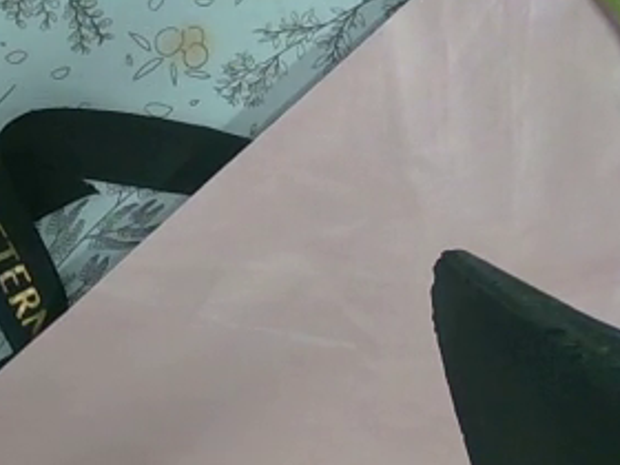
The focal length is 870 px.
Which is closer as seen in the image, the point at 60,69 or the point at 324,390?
the point at 60,69

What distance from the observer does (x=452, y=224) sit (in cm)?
30.3

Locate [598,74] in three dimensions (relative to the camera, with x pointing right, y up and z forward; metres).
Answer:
(0.094, 0.053, 0.298)

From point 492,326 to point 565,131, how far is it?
19.0cm

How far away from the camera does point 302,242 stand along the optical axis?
0.29 m

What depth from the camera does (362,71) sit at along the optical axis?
27.4 cm

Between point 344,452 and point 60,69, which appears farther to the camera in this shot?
point 344,452

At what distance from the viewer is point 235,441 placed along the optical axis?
317 mm

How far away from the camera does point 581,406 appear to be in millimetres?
102

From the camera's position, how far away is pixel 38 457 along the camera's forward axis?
301mm

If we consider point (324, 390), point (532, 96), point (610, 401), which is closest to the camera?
point (610, 401)

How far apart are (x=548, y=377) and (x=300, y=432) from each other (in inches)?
8.67

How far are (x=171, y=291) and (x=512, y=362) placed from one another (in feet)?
0.59

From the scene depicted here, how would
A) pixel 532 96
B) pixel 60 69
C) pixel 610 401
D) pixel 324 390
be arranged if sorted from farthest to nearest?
pixel 324 390, pixel 532 96, pixel 60 69, pixel 610 401

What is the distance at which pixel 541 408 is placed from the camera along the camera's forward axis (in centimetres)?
11.2

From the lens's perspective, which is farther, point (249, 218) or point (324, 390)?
point (324, 390)

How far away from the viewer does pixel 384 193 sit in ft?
0.96

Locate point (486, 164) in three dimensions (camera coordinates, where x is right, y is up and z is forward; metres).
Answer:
(0.057, 0.023, 0.299)

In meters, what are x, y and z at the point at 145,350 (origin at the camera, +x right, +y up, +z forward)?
(-0.056, -0.040, 0.294)

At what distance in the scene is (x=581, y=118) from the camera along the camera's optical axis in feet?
0.99

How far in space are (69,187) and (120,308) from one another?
4.4 centimetres

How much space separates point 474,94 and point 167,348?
0.13m

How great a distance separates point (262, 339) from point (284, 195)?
5.3 centimetres
